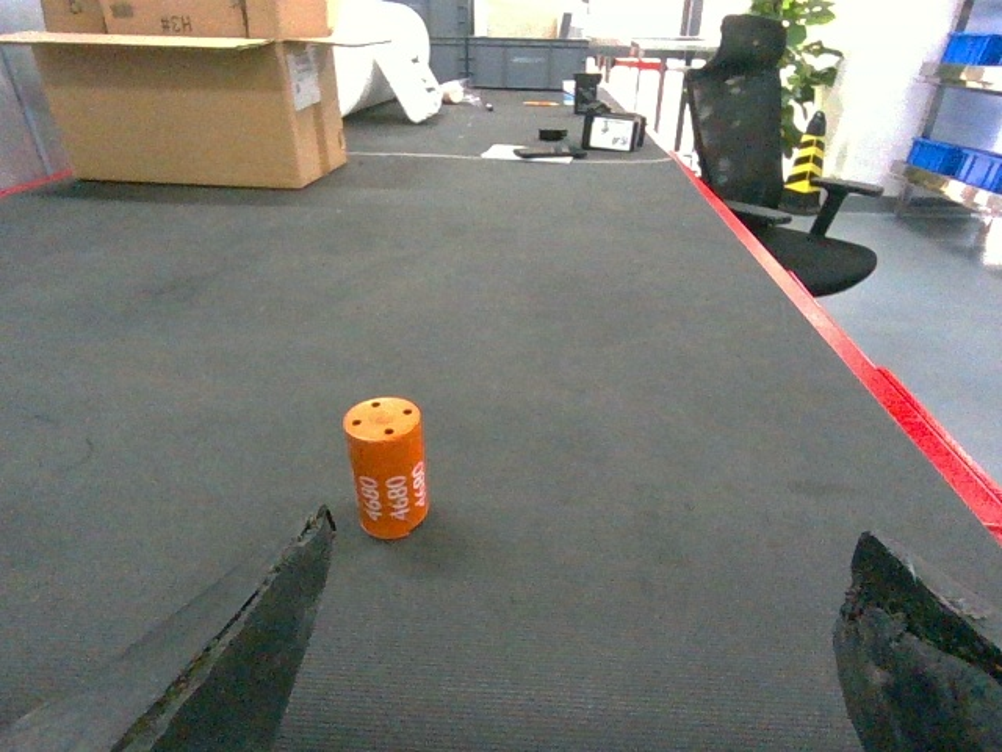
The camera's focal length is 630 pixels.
the orange cap length: 9 centimeters
width of the orange cap in scene: 4 centimeters
lens-to-orange cap distance: 36 centimeters
